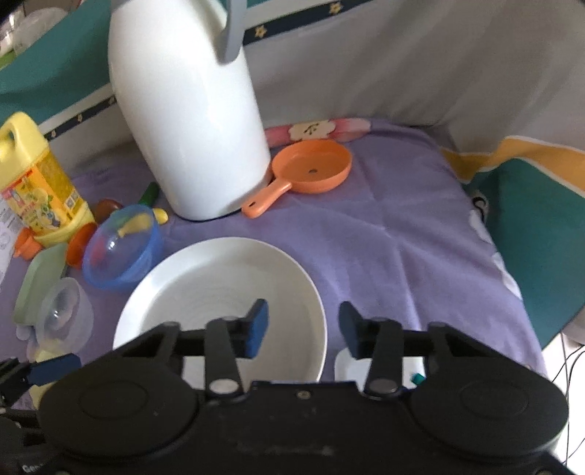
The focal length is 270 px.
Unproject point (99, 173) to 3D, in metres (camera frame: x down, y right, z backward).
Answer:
(-0.132, -0.395, -0.408)

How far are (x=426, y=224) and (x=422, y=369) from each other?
14.7 cm

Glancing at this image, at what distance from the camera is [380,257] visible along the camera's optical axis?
0.763 feet

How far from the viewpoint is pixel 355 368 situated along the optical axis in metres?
0.163

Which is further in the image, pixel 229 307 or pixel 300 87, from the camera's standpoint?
pixel 300 87

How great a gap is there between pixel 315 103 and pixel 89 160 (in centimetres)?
43.4

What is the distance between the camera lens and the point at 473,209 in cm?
26.2

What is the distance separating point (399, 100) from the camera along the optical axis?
328 millimetres

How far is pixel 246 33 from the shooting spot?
0.252 metres

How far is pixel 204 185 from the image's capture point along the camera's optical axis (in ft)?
0.883

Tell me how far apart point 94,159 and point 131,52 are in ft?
1.089

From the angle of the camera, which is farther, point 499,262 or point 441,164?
point 441,164

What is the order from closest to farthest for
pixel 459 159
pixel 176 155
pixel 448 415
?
pixel 448 415 → pixel 176 155 → pixel 459 159

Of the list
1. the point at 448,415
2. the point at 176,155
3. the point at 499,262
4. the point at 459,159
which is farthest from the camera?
the point at 459,159

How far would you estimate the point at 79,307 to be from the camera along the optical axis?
0.657 feet

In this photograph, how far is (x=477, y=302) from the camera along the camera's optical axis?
0.192 metres

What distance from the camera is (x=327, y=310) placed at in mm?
208

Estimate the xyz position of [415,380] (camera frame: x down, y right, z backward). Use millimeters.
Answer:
(90, 73, -149)

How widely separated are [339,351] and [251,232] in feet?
0.478

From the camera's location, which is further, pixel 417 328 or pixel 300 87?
pixel 300 87

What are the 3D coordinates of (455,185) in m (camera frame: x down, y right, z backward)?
(-0.067, 0.182, -0.282)

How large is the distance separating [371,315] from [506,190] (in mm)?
279

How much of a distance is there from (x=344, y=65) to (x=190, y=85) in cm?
20.7
